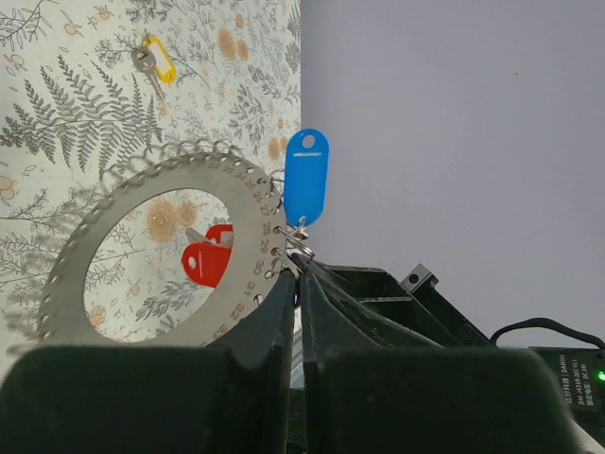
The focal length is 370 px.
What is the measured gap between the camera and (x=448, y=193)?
696 millimetres

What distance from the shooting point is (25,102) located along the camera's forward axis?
27.0cm

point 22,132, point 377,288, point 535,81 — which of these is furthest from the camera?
point 535,81

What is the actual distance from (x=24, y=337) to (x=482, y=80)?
2.448 ft

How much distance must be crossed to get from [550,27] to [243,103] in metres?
0.534

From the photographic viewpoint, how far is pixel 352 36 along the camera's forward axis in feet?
2.418

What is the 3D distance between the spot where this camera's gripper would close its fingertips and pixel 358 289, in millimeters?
62

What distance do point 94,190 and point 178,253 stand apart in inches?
4.86

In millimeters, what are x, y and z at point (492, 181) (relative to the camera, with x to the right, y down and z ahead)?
(343, -93, 666)

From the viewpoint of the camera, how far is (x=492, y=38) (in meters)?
0.647

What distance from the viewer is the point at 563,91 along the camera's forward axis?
614mm

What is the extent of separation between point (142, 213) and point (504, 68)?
0.645 m

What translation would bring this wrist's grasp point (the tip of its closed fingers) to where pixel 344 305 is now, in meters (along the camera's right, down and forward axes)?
(0.021, 0.014, 0.014)

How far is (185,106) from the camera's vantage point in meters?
0.428

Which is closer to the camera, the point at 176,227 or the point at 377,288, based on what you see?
the point at 377,288

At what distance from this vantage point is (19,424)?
0.099 feet

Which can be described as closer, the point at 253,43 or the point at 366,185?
the point at 253,43

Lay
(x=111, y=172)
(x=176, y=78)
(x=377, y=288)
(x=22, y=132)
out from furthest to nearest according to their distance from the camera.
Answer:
(x=176, y=78) > (x=111, y=172) > (x=22, y=132) > (x=377, y=288)

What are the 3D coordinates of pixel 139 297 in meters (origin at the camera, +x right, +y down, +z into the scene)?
(-0.168, 0.067, 0.372)

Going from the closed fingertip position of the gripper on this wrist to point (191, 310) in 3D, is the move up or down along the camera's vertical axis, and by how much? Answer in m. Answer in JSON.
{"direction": "down", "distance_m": 0.077}

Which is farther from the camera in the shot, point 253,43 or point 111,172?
point 253,43

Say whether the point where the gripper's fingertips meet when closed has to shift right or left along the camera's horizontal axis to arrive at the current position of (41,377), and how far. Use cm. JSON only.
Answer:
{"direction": "left", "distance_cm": 2.0}

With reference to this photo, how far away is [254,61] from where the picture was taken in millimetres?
562

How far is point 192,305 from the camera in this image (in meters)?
0.448

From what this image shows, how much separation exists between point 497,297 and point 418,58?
475 millimetres

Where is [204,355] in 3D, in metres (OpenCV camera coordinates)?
(-0.009, 0.012, 0.034)

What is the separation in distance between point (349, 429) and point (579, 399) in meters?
0.246
